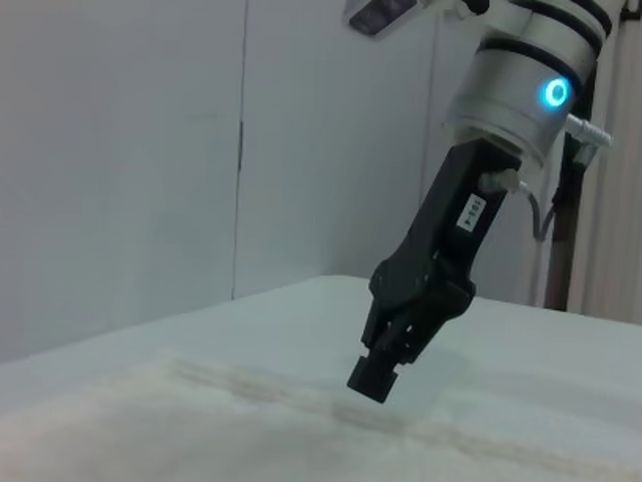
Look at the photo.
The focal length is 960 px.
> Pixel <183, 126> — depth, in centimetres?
76.8
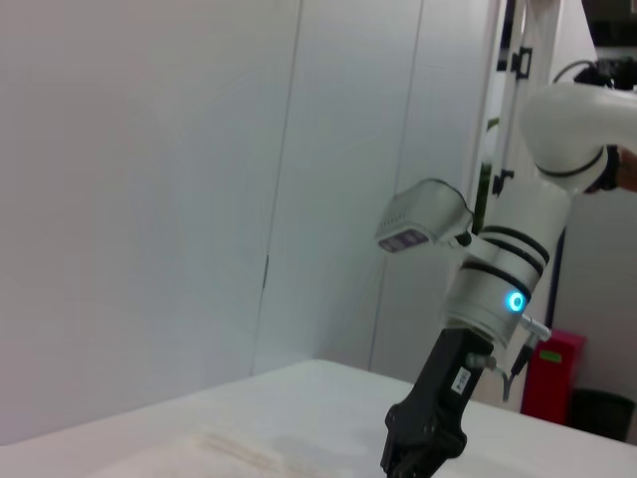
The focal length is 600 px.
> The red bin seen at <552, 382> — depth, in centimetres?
241.4
